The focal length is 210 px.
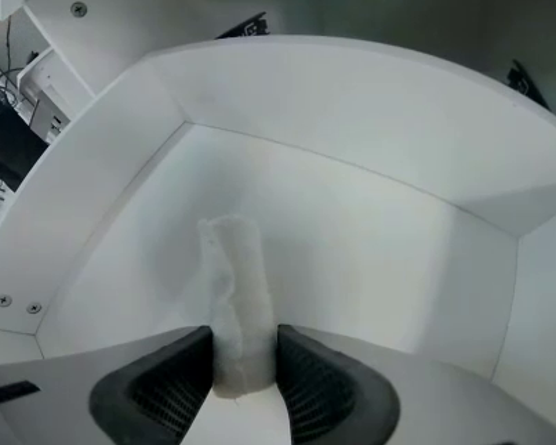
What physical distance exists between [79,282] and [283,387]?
0.17 meters

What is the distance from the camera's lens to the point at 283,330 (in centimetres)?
9.4

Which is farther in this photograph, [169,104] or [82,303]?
[169,104]

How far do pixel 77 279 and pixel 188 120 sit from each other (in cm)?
17.6

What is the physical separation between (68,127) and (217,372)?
0.19 meters

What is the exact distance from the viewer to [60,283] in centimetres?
11.9

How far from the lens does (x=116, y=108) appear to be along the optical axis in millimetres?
119

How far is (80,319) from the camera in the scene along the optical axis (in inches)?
4.29

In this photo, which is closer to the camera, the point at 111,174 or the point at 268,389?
the point at 268,389

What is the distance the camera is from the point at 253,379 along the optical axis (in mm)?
89

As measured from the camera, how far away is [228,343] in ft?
0.30

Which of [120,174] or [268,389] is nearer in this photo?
[268,389]

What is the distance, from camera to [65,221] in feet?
0.37

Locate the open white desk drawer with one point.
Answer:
[403,192]

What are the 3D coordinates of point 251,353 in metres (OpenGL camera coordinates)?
(-0.011, -0.064, -0.092)

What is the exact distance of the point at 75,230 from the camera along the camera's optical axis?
0.12 meters

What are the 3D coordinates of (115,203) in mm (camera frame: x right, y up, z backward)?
(-137, 16, -144)
